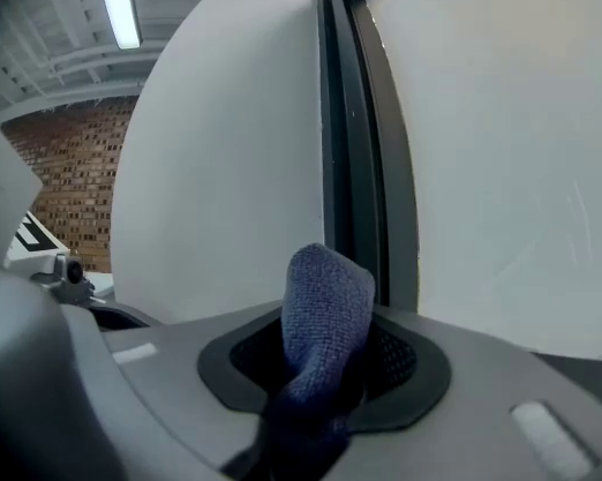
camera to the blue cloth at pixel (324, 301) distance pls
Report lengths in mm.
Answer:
72
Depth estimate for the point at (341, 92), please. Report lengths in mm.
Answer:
200
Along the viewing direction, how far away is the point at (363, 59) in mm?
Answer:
163
